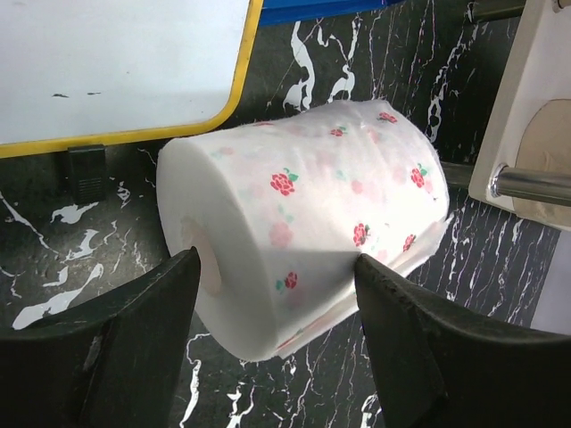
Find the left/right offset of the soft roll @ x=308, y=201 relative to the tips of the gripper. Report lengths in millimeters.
right 13
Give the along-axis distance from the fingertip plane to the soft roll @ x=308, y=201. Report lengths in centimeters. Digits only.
0.7
